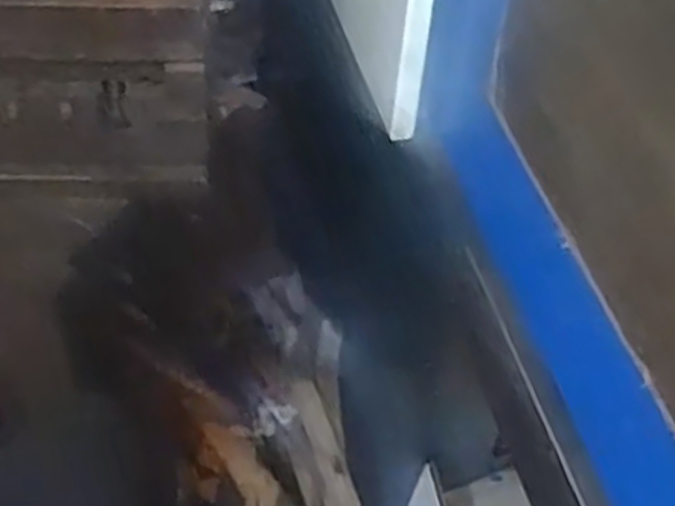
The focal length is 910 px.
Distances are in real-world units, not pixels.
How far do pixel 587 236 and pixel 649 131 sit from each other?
0.087 metres

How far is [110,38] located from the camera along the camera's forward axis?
31.06 inches

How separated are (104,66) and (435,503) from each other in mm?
595

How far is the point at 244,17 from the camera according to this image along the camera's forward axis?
5.870 feet

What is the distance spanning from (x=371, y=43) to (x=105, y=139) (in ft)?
0.996

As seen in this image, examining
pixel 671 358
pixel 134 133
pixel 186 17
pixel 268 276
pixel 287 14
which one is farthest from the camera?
pixel 287 14

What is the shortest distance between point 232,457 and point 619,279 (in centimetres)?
109.0

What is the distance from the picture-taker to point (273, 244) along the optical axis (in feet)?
5.011

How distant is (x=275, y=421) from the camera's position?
4.799 feet

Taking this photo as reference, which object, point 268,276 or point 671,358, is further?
point 268,276

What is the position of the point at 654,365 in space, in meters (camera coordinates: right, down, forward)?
(0.164, 0.057, 0.494)

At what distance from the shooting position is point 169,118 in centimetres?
86.8

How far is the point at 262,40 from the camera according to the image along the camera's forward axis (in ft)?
5.991

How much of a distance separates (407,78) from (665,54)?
32.6 centimetres

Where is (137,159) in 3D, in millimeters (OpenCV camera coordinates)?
(-202, -95, 909)

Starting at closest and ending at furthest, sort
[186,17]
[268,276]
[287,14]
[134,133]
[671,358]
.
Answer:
[671,358]
[186,17]
[134,133]
[268,276]
[287,14]

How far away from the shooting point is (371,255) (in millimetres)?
1511

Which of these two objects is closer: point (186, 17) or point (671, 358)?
point (671, 358)

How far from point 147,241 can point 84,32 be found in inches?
30.54

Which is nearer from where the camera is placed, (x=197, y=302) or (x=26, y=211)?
(x=26, y=211)

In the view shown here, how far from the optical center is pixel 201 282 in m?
1.553

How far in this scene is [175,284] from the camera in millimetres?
1557

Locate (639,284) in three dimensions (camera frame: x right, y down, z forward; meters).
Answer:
(0.162, 0.016, 0.508)
